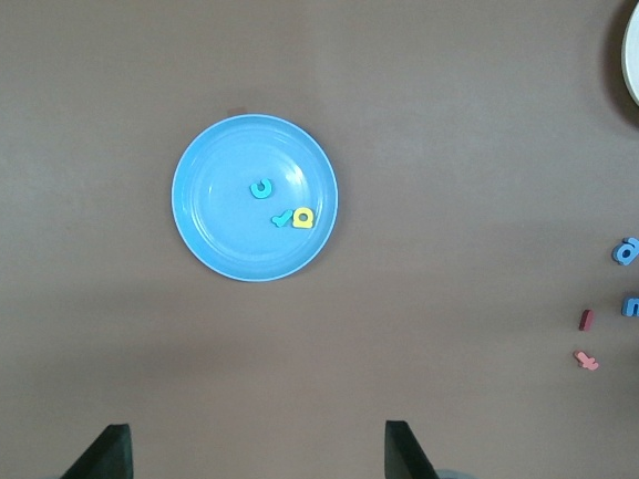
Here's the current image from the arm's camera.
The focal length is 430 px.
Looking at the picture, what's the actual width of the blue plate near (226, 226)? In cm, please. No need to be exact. roughly 20 cm
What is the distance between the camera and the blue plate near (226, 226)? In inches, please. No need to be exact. roughly 21 in
